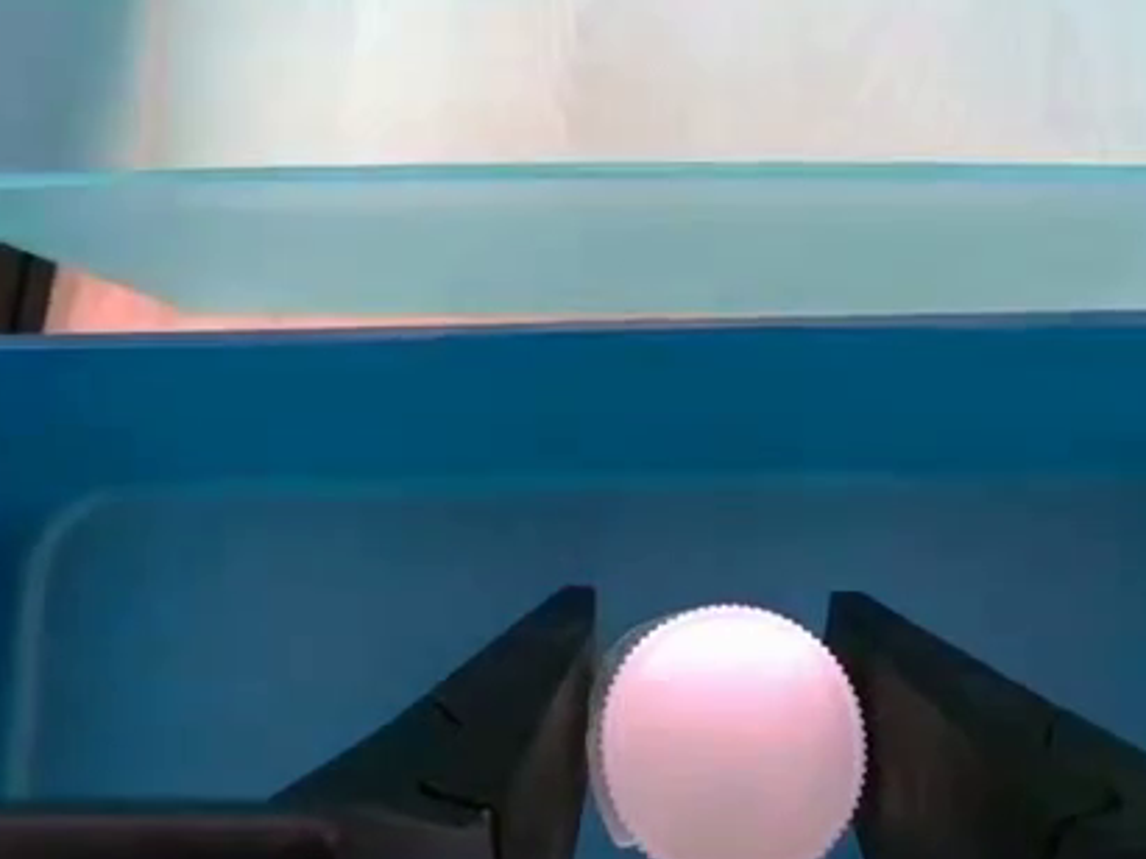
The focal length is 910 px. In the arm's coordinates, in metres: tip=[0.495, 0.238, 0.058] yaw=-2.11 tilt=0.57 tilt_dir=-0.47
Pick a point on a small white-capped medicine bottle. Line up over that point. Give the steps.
Small white-capped medicine bottle: pixel (729, 748)
Going straight down, the gripper lands at: (715, 634)
Gap right in the picture ≈ 0.000 m
Gap up in the picture ≈ -0.012 m
Picture right, in the arm's axes = (cos(yaw), sin(yaw)) = (cos(-2.11), sin(-2.11)) = (-0.513, -0.858)
Picture up, in the arm's axes = (-sin(yaw), cos(yaw)) = (0.858, -0.513)
Move = gap right * picture right + gap up * picture up = 0.000 * (-0.513, -0.858) + (-0.012) * (0.858, -0.513) = (-0.010, 0.006) m
New position = tip + move = (0.495, 0.238) + (-0.010, 0.006) = (0.485, 0.244) m
Length of the move = sqrt((-0.010)^2 + 0.006^2) = 0.012 m
Lined up before moving (within 0.02 m)? 0.012 < 0.02, so yes
